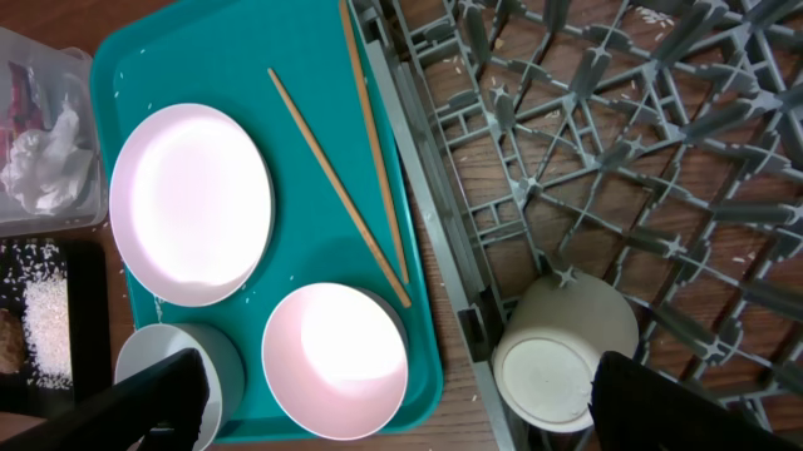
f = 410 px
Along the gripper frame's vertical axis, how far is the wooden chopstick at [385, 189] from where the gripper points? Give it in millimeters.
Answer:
You'd move 42 mm down.
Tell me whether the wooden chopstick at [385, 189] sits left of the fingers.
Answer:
Yep.
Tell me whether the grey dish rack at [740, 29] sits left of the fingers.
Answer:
Nope.
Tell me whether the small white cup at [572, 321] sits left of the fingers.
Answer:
Nope.
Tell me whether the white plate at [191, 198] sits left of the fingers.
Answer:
Yep.
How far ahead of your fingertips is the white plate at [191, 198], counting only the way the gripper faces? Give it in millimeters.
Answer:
The white plate at [191, 198]: 294 mm.
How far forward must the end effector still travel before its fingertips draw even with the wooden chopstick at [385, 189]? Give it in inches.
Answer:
It's 9.5 in.
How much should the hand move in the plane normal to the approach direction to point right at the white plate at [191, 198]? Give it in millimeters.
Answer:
Aligning the claw with the white plate at [191, 198] in the tool frame takes 202 mm left and 70 mm down.
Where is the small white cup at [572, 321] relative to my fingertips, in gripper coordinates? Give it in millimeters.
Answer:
The gripper should go 84 mm right, 54 mm down and 88 mm forward.
